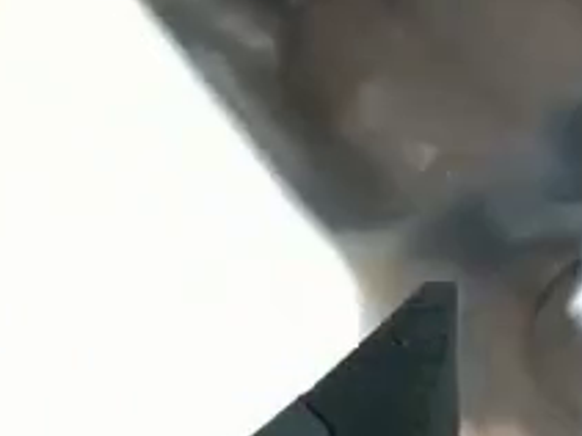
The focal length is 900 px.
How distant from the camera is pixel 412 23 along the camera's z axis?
12.11 inches

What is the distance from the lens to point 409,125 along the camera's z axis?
0.30 meters

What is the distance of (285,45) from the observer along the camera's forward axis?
327 millimetres

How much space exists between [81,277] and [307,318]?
0.12m

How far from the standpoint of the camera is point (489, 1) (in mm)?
297

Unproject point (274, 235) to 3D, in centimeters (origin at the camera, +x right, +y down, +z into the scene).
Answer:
(-0.3, 0.4, 22.3)

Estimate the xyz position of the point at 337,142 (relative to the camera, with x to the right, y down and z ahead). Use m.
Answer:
(0.017, -0.026, 0.306)

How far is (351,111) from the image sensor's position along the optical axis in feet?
1.01

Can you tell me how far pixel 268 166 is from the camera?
0.22m

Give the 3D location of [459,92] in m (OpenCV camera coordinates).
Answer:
(0.056, -0.042, 0.292)

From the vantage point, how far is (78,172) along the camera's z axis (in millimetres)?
337

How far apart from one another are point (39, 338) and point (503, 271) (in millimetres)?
150

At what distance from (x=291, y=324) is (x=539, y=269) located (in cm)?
8.3

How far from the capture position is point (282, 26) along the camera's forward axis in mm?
329

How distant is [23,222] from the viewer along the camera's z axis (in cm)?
33.8
